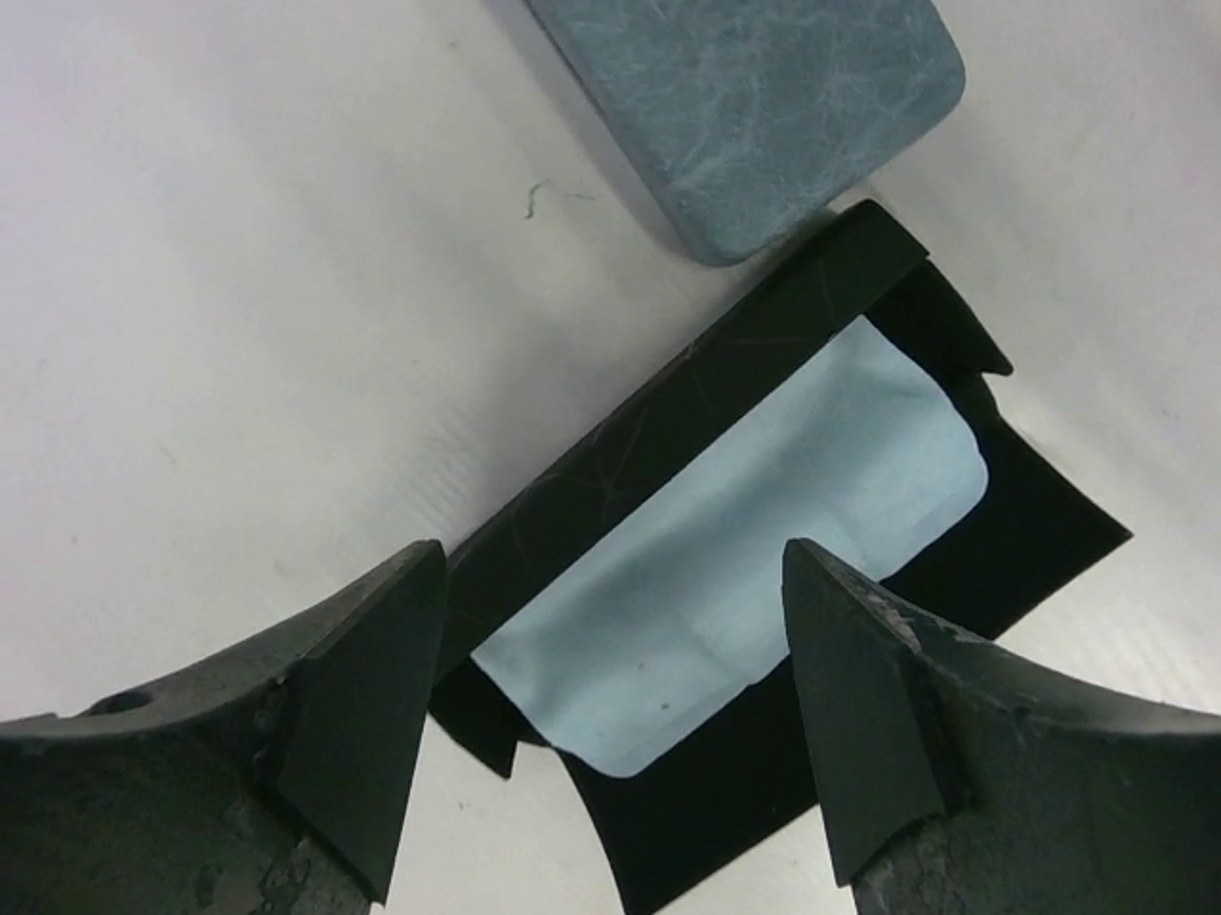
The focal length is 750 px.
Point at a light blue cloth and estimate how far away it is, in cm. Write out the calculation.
Position in the image: (859, 458)
Edges: (544, 734), (940, 391)
Span in the image = √((940 − 544)² + (734 − 391)²) = 524 px
Real span ≈ 14.0 cm
Depth = focal length × real span / span in the image = 750 × 14.0 / 524 = 20.0 cm
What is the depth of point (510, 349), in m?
0.197
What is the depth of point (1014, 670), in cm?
8.1
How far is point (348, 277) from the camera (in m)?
0.194
